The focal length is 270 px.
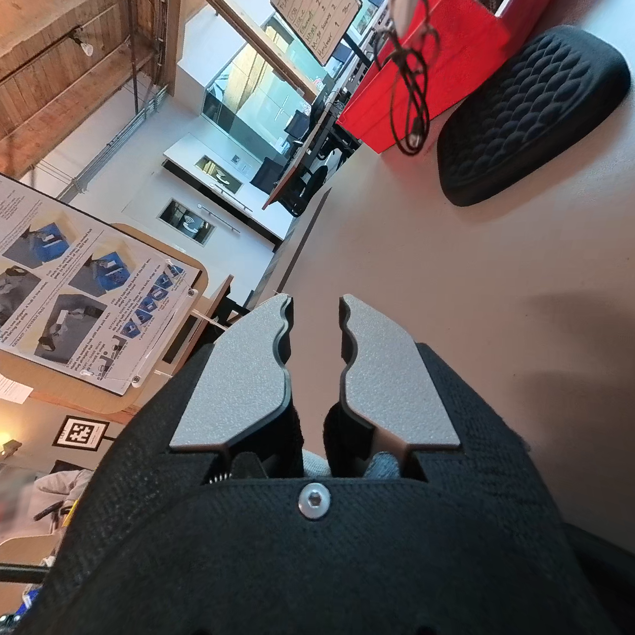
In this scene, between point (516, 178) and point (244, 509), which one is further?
point (516, 178)

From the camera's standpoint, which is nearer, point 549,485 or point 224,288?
point 549,485

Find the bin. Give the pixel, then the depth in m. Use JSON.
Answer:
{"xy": [433, 68], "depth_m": 0.331}

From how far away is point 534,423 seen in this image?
0.123 meters

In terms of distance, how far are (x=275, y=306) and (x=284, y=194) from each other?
2817mm

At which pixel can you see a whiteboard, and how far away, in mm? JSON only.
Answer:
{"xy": [319, 27], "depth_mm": 1146}

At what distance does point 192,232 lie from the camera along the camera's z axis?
4.681 metres

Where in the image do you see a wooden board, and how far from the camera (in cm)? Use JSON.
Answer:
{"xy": [73, 392], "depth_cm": 47.3}

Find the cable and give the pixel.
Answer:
(408, 96)

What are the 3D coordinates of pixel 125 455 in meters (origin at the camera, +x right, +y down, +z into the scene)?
(-0.044, 0.031, 0.061)

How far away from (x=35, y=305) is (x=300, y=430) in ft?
1.814

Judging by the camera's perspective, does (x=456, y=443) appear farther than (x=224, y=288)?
No

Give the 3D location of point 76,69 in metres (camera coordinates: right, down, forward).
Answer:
(-3.118, -3.204, 3.448)

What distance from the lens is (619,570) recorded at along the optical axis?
7.9 cm

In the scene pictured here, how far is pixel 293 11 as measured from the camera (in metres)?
1.130

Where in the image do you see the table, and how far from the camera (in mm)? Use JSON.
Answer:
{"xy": [481, 275], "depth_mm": 189}

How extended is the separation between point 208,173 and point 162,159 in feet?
2.442

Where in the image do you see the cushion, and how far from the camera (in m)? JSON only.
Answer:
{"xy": [536, 113], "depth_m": 0.197}

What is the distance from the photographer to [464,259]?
0.688ft

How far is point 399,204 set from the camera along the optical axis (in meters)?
0.351

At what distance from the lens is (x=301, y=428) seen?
0.893 ft

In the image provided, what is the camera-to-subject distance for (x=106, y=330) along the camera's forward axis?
50.4cm

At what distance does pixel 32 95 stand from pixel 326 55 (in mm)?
4111
